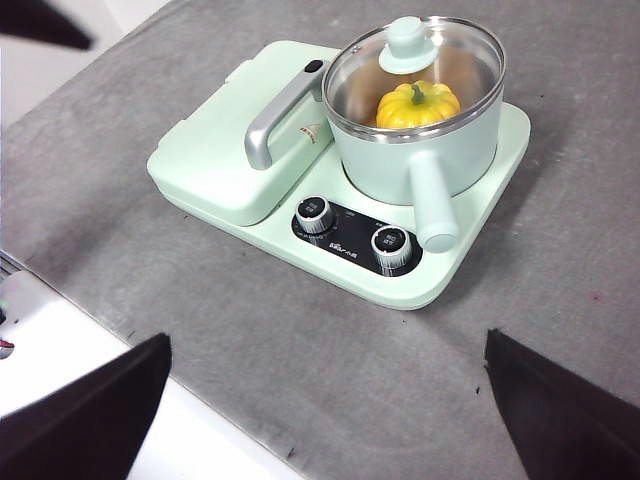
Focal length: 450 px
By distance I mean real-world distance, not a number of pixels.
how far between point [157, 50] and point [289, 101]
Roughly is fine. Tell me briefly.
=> roughly 53 cm
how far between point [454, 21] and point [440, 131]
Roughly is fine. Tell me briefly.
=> roughly 12 cm
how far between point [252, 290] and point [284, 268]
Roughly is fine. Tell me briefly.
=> roughly 4 cm
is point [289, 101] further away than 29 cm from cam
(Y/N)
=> Y
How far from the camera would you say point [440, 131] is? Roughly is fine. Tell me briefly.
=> 35 cm or so.
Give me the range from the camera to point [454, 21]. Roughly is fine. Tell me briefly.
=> About 40 cm from the camera.
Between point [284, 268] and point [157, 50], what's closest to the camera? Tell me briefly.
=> Point [284, 268], I think.
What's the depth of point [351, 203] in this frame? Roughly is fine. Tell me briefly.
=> Close to 44 cm.
